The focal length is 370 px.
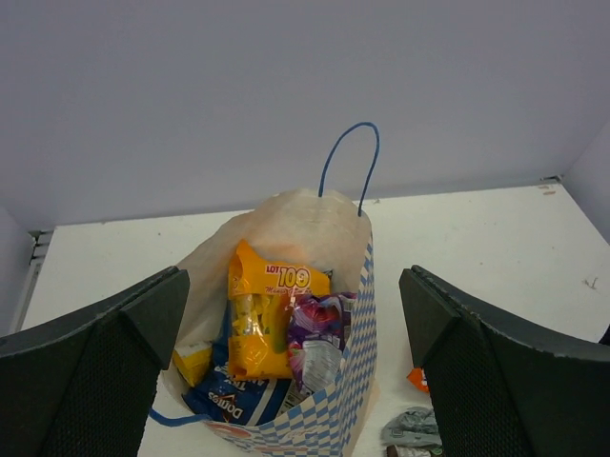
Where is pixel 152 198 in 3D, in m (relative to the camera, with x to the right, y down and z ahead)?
(-0.305, -0.063, 0.708)

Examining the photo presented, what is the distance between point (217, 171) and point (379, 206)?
13.43 inches

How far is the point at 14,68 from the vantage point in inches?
19.15

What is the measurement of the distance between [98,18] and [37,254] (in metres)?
0.478

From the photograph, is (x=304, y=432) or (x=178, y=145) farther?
(x=178, y=145)

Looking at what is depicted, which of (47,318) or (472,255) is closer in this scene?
(47,318)

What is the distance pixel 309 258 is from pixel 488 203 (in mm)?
470

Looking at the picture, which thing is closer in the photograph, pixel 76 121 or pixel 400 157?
pixel 76 121

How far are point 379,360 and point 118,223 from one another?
55.9 cm

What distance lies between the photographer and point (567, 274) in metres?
0.705

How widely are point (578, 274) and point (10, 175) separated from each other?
1037mm

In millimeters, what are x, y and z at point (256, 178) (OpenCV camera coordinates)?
(-104, -101, 711)

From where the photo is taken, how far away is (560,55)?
0.609 meters

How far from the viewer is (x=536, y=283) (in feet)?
2.264

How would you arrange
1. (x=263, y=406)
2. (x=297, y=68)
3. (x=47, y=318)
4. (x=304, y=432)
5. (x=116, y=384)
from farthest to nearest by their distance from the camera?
1. (x=47, y=318)
2. (x=297, y=68)
3. (x=263, y=406)
4. (x=304, y=432)
5. (x=116, y=384)

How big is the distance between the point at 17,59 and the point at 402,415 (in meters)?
0.715

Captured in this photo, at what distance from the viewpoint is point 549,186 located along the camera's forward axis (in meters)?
0.852

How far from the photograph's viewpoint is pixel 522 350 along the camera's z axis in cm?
6.5

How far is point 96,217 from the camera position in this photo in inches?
28.48

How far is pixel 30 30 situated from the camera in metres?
0.457

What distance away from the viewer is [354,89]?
59.5cm

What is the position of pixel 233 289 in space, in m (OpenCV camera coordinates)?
(-0.100, 0.075, 0.476)

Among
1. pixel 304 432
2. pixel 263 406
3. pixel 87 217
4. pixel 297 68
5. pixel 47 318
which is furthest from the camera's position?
pixel 87 217
